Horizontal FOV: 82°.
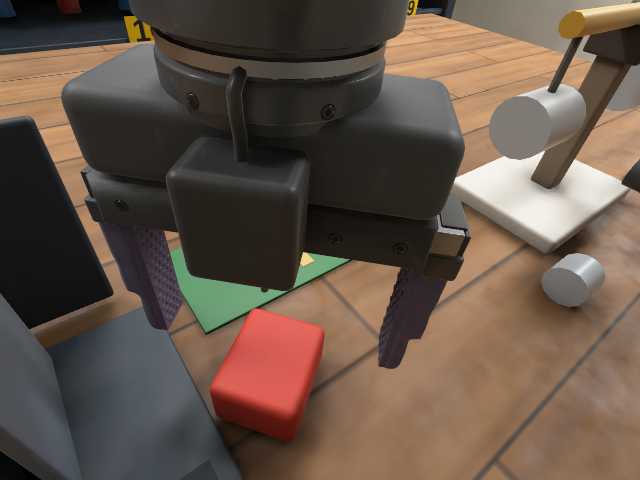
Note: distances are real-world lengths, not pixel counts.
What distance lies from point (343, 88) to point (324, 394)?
0.643ft

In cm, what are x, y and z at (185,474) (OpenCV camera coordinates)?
(-6.9, 12.0, 19.0)

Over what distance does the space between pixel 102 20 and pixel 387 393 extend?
1.83 metres

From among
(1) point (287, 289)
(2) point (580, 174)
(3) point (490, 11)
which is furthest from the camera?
(3) point (490, 11)

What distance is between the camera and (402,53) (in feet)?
2.61

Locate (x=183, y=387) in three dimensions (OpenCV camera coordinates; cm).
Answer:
(-8.2, 8.9, 22.3)

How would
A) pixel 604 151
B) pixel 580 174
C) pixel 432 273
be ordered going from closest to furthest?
pixel 432 273, pixel 580 174, pixel 604 151

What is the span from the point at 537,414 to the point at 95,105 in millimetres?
279

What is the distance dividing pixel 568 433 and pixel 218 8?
0.28 meters

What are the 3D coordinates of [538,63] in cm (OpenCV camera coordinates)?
(48.3, -39.0, 81.8)

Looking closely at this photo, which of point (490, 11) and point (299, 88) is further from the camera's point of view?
point (490, 11)

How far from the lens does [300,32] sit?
72mm

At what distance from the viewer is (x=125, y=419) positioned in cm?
20.7

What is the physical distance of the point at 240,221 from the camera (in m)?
0.09

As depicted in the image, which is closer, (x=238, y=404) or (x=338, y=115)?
(x=338, y=115)

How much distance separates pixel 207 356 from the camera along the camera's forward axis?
244mm

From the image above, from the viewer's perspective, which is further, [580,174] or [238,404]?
[580,174]

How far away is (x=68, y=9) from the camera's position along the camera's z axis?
143.7 cm

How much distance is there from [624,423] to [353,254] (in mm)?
239

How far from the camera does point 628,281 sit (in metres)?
0.33

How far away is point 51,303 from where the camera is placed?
24.0cm

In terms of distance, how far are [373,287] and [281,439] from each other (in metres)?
0.13

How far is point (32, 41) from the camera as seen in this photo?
1237mm
